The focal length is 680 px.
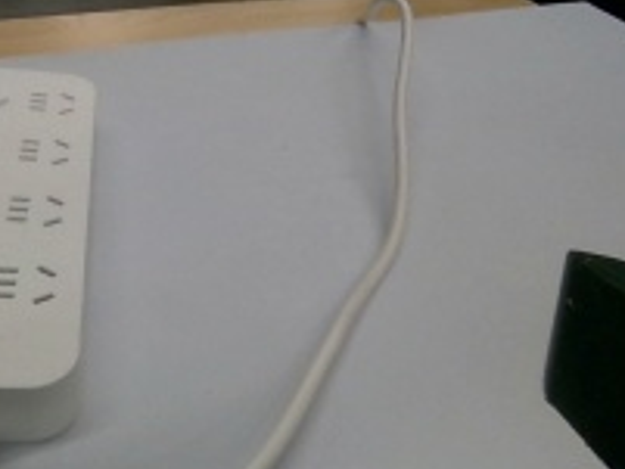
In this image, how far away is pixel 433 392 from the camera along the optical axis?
28.8 cm

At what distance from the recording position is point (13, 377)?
0.202 metres

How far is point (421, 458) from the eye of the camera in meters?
0.262

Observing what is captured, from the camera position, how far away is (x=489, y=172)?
434mm

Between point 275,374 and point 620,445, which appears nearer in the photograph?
point 620,445

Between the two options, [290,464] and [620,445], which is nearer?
[620,445]

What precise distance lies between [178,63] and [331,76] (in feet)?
0.348

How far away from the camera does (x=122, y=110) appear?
389 mm

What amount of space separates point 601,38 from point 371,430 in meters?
0.518

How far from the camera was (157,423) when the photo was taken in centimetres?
24.0

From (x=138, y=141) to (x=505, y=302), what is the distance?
20.7 centimetres

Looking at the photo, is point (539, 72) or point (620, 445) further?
point (539, 72)

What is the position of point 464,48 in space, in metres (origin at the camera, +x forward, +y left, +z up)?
(0.574, -0.118, 0.149)

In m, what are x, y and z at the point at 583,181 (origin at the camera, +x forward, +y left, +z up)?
(0.452, -0.161, 0.032)

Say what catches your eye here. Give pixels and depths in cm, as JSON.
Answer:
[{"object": "strip", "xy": [10, 222], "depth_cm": 25.3}]

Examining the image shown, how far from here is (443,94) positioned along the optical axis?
0.500 metres

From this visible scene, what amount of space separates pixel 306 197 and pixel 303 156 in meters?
0.038

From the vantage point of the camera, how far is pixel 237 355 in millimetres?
274
